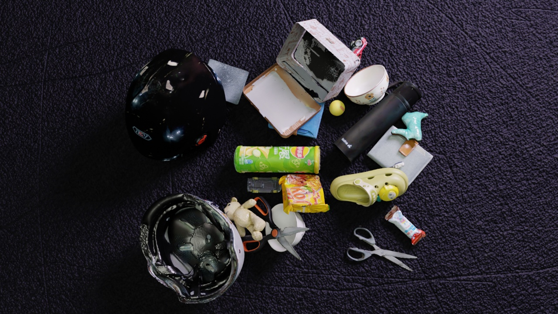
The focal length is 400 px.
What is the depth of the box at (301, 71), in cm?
101.1
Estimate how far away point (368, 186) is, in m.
0.94
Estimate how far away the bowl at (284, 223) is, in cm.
101.0
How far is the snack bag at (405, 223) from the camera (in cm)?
100.1
